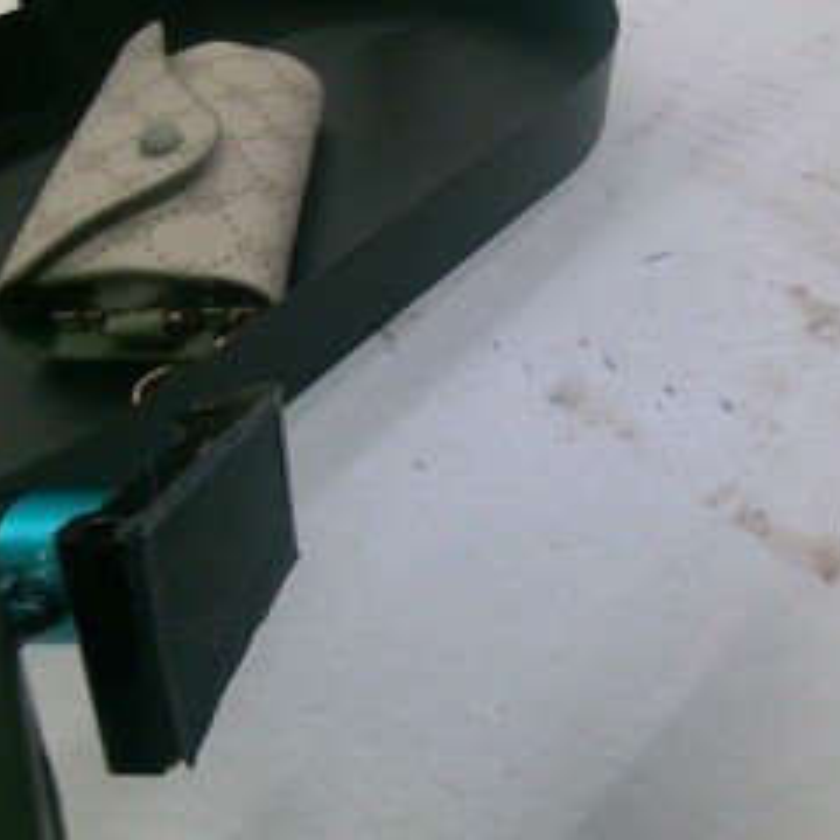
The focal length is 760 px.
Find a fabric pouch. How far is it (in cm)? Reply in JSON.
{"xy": [148, 257], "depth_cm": 16.9}
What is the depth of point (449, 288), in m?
0.21
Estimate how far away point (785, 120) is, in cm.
27.0
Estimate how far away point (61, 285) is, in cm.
17.4
